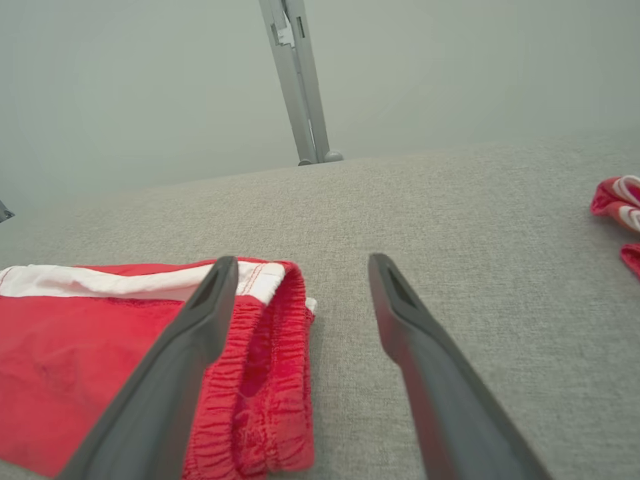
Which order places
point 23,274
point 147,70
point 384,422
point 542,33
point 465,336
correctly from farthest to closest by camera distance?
1. point 147,70
2. point 542,33
3. point 23,274
4. point 465,336
5. point 384,422

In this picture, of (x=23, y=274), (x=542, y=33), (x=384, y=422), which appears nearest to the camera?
(x=384, y=422)

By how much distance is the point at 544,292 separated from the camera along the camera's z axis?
0.19 meters

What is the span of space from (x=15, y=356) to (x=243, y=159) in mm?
615

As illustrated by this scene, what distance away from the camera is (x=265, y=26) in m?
0.58

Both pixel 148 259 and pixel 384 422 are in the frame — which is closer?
pixel 384 422

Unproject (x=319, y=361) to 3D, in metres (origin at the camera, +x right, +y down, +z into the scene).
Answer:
(0.000, 0.067, 0.182)

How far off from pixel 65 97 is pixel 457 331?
92.3 centimetres

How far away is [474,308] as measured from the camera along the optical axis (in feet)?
0.63

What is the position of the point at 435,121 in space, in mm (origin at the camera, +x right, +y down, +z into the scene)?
(226, -232, 659)

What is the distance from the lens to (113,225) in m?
0.37

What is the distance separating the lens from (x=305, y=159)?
0.74m

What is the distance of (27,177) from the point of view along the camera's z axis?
0.86 meters

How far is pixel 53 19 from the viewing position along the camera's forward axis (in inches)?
23.63

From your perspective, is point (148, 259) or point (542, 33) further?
point (542, 33)

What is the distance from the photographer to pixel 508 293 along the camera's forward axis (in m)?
0.20

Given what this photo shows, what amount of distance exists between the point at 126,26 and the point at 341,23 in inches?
16.43

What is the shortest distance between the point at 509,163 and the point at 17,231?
24.65 inches

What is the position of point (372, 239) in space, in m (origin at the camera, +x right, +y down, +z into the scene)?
(0.040, -0.001, 0.253)

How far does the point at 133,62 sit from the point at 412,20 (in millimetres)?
544

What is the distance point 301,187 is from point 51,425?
0.28 metres

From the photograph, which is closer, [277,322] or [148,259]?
[277,322]

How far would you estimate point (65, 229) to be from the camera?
15.45 inches
